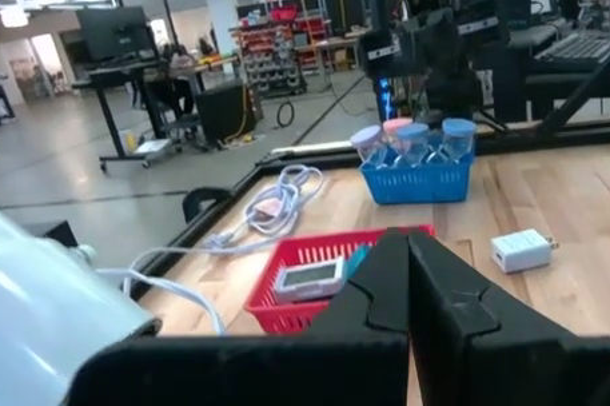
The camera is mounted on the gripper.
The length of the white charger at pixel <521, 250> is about 2 inches.
